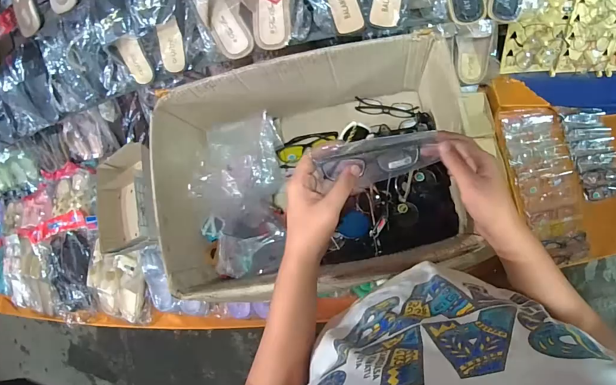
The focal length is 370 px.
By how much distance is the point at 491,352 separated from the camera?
0.22 meters

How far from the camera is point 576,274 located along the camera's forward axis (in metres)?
1.24

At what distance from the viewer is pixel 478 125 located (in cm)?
74.2

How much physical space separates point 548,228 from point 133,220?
1.01 meters

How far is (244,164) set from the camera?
2.208 feet

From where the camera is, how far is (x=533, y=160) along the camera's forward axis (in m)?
0.77

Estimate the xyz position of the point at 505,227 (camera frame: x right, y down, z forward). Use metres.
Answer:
(0.221, 0.041, 0.369)

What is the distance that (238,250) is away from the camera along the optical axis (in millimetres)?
654

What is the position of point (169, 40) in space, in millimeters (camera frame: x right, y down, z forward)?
(-261, -258, 579)

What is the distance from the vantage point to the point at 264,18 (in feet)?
1.79

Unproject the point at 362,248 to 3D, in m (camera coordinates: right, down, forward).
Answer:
(0.099, 0.104, 0.667)

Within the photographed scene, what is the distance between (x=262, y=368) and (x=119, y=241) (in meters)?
0.60

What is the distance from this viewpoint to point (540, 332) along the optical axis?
219 millimetres

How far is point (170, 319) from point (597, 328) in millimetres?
947

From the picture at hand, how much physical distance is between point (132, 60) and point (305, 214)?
0.46 meters

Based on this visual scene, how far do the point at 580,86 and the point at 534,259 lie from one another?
0.74m

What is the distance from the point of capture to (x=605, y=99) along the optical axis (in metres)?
0.79
